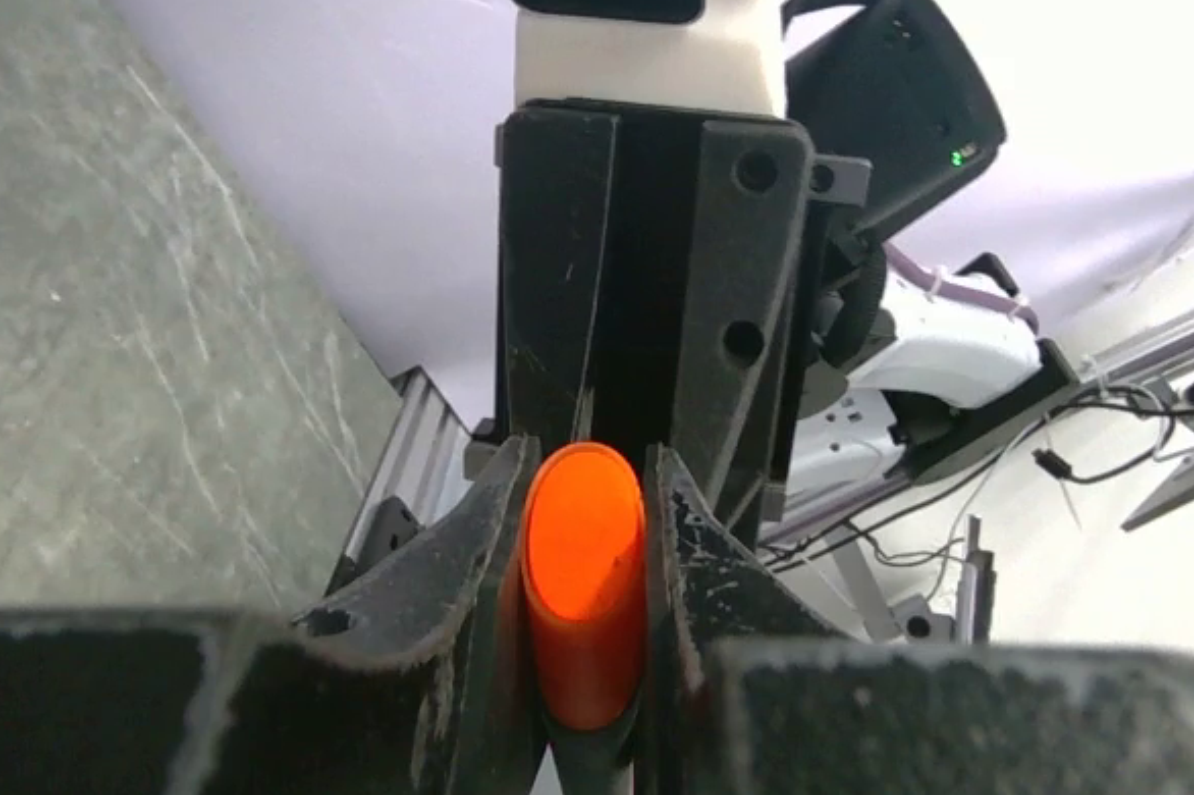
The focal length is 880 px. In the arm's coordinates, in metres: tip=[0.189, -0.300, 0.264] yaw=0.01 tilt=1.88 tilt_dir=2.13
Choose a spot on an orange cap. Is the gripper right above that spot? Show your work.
Orange cap: at (583, 535)
Where the gripper would land: left of the image
Gap right in the image: about -0.007 m (measured in the arm's xy plane; from this camera angle, the point appears right of the landing spot)
Gap up in the image: about -0.043 m
Image right, in the arm's axes = (cos(yaw), sin(yaw)) = (cos(0.01), sin(0.01)) = (1.000, 0.010)
Image up, in the arm's axes = (-sin(yaw), cos(yaw)) = (-0.010, 1.000)
Move = gap right * image right + gap up * image up = -0.007 * (1.000, 0.010) + (-0.043) * (-0.010, 1.000) = (-0.007, -0.043) m
Target = tip + move = (0.189, -0.300) + (-0.007, -0.043) = (0.182, -0.343) m
Distance to move = sqrt((-0.007)^2 + (-0.043)^2) = 0.044 m
Lined up (within 0.02 m)? 0.044 >= 0.02, so no
